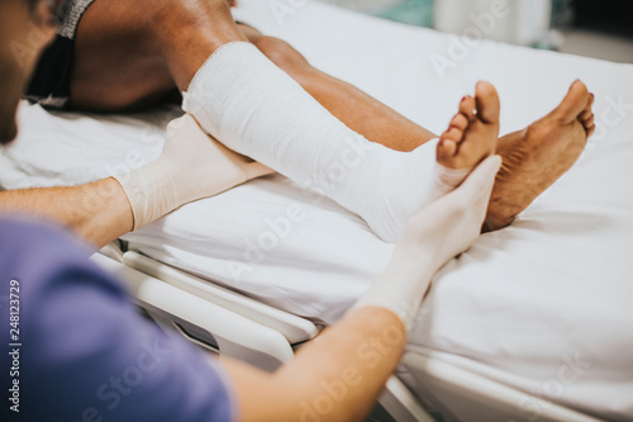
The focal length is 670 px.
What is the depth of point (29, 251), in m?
0.426
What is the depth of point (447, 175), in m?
0.649
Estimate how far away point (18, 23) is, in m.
0.530
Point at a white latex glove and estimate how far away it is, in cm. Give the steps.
Pixel: (432, 243)
Opposite edges: (352, 309), (500, 159)
Size in pixels = √((500 - 352)² + (309 - 159)²) = 211 px
Actual size ≈ 20.0 cm
Depth = focal length · actual size / size in pixels = 670 · 20.0 / 211 = 63.5 cm
